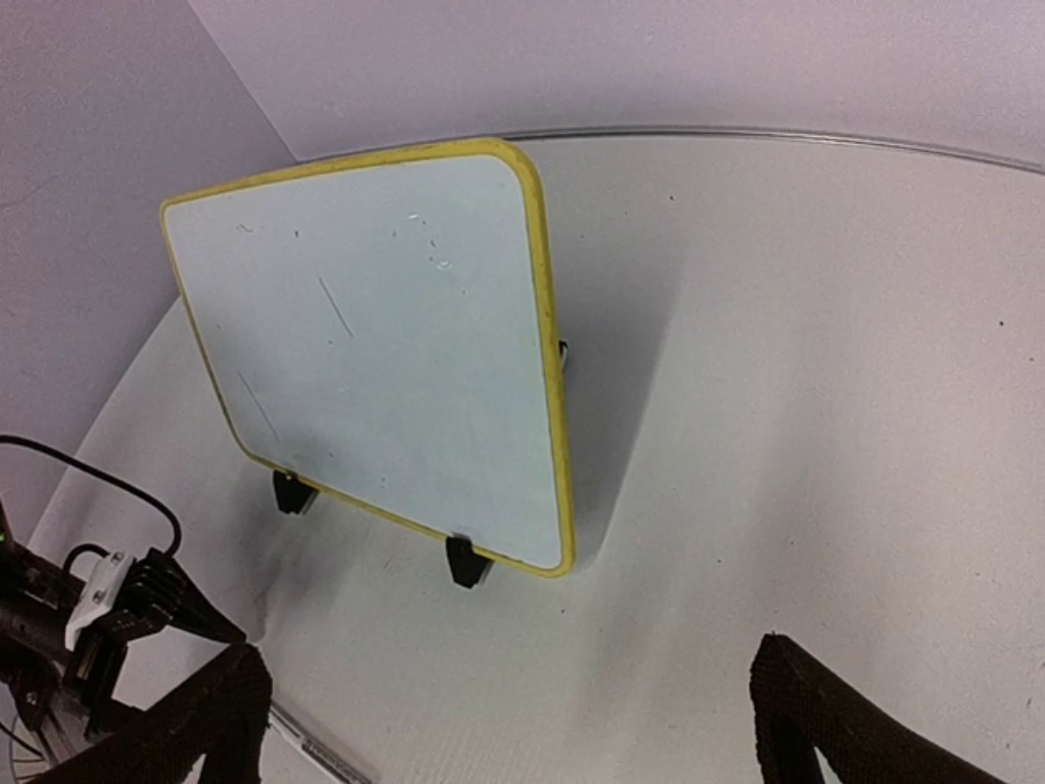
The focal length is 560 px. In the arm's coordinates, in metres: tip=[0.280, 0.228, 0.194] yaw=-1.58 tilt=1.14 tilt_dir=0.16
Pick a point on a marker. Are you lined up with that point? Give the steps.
Marker: pixel (288, 722)
Where the gripper would land if lowered vertically: (649, 720)
Offset right in the image ≈ -0.227 m
Offset up in the image ≈ -0.003 m
Image right, in the arm's axes = (cos(yaw), sin(yaw)) = (cos(-1.58), sin(-1.58)) = (-0.009, -1.000)
Image up, in the arm's axes = (-sin(yaw), cos(yaw)) = (1.000, -0.009)
Move = offset right · image right + offset up · image up = -0.227 · (-0.009, -1.000) + (-0.003) · (1.000, -0.009) = (-0.001, 0.227) m
New position = tip + move = (0.280, 0.228) + (-0.001, 0.227) = (0.279, 0.455) m
Length of the move = √((-0.001)² + 0.227²) = 0.227 m
Lined up (within 0.02 m)? 0.227 ≥ 0.02, so no
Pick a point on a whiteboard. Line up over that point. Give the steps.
Whiteboard: pixel (368, 293)
Where the gripper would land if lowered vertically: (649, 720)
Offset right in the image ≈ -0.086 m
Offset up in the image ≈ 0.172 m
Image right, in the arm's axes = (cos(yaw), sin(yaw)) = (cos(-1.58), sin(-1.58)) = (-0.009, -1.000)
Image up, in the arm's axes = (-sin(yaw), cos(yaw)) = (1.000, -0.009)
Move = offset right · image right + offset up · image up = -0.086 · (-0.009, -1.000) + 0.172 · (1.000, -0.009) = (0.173, 0.084) m
New position = tip + move = (0.280, 0.228) + (0.173, 0.084) = (0.453, 0.312) m
Length of the move = √(0.173² + 0.084²) = 0.192 m
Lined up before the move (within 0.02 m)? 0.192 ≥ 0.02, so no
